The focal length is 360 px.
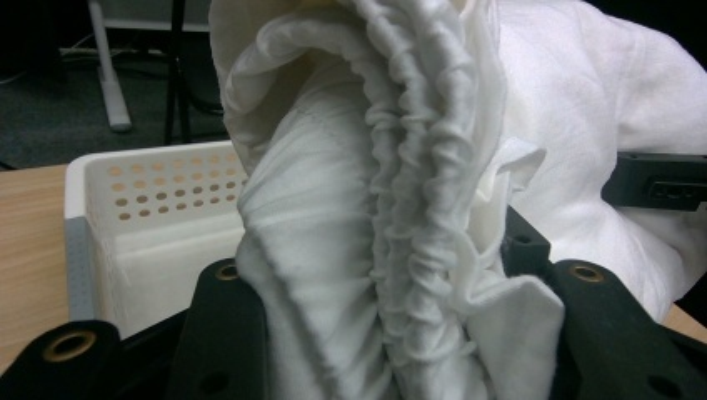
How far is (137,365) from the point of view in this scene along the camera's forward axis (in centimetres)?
6.4

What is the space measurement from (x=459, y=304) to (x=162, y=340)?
5.6 cm

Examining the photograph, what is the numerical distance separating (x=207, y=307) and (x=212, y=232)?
29.6 centimetres

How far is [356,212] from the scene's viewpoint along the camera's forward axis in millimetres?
75

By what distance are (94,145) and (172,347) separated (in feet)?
5.123

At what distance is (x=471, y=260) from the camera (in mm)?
67

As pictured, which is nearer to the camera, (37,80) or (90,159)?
(90,159)

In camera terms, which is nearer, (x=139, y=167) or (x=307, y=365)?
(x=307, y=365)

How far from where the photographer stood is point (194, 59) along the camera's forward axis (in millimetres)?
961

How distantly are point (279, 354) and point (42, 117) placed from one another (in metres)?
1.779

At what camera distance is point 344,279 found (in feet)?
0.236

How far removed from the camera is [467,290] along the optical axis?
68 millimetres

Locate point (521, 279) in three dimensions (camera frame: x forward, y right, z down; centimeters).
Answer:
(6.8, 3.2, 1.5)

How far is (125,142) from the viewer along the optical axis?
1361 millimetres

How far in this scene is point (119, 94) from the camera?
1493 mm

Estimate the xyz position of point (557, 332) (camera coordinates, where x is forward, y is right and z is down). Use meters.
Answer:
(0.063, 0.036, 0.023)

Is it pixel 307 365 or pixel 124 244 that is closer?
pixel 307 365

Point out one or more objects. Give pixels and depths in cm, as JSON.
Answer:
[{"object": "ruffled hem", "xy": [392, 209], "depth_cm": 7.0}, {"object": "white perforated basket", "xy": [150, 187], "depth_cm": 30.2}]
